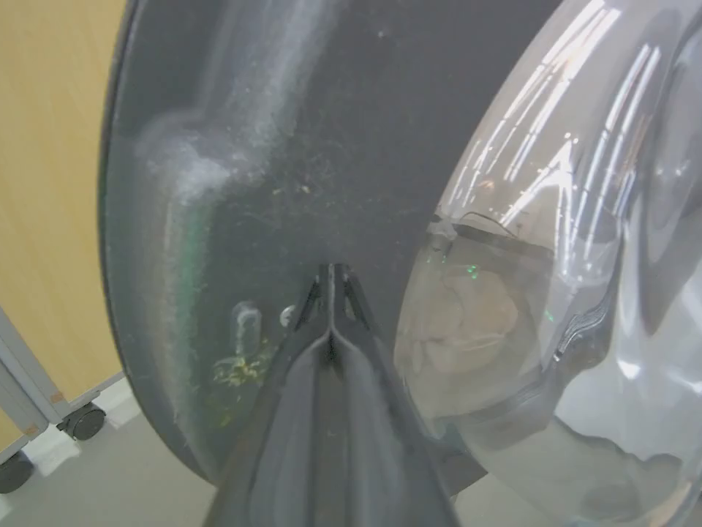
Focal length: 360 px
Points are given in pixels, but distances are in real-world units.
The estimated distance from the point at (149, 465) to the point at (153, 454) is 2.0 cm.
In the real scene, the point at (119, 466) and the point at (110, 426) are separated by 10.1 cm, point to point.
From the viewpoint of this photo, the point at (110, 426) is 67.4 cm away.
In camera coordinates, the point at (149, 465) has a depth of 60.6 cm.
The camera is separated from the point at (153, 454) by 62.2 cm.
